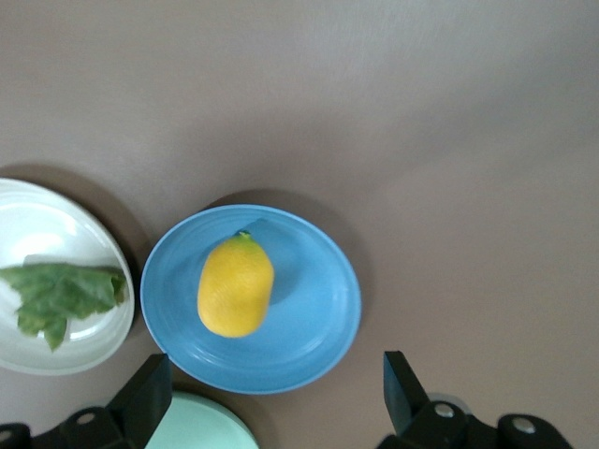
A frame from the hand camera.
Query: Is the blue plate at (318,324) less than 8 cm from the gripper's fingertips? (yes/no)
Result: no
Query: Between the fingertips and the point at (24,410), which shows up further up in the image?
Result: the fingertips
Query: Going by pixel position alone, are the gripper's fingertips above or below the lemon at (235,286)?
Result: below
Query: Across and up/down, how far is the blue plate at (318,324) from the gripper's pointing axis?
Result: 2.9 cm right / 5.8 cm down
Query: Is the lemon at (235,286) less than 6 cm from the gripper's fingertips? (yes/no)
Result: no
